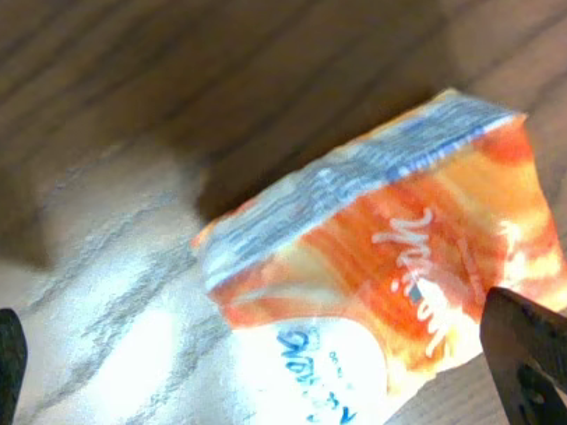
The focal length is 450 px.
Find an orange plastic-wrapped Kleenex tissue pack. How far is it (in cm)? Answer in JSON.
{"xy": [354, 263], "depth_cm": 8.7}
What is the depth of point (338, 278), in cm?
8.7
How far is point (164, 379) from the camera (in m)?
0.126
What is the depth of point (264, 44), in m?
0.105
